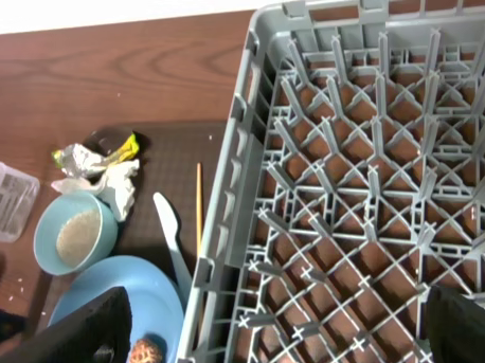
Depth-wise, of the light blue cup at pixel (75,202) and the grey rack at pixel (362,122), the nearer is the grey rack.
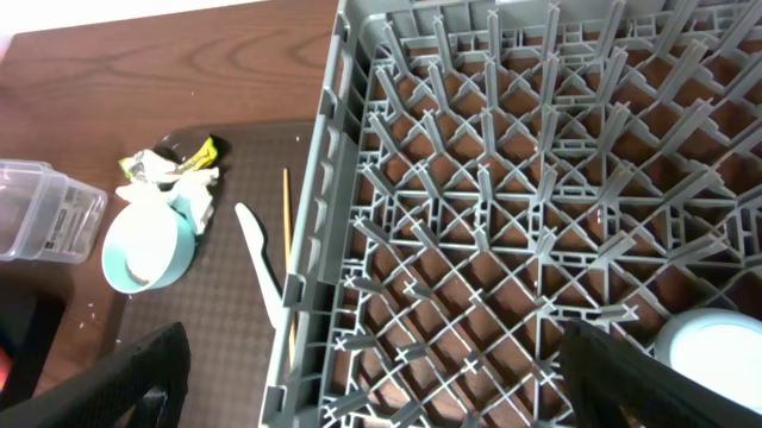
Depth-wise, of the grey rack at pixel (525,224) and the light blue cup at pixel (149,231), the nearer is the grey rack.
